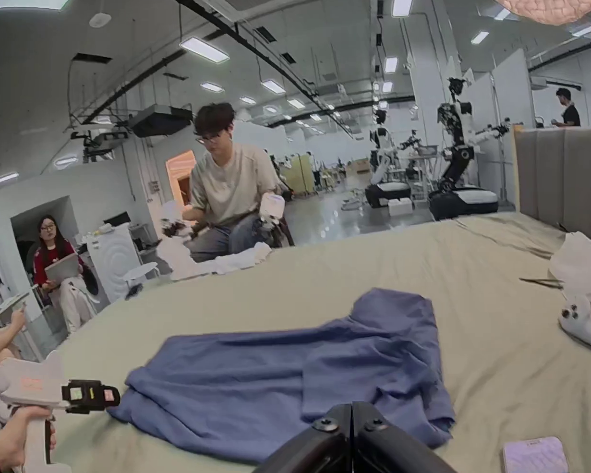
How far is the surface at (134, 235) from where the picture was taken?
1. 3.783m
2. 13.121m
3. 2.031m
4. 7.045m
4
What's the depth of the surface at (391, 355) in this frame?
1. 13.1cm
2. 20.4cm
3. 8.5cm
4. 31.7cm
4
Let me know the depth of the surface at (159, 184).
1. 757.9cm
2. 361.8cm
1
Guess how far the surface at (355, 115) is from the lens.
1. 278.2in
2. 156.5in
1
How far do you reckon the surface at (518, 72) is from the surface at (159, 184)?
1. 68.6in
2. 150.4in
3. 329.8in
3
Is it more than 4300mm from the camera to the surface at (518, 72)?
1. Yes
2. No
2
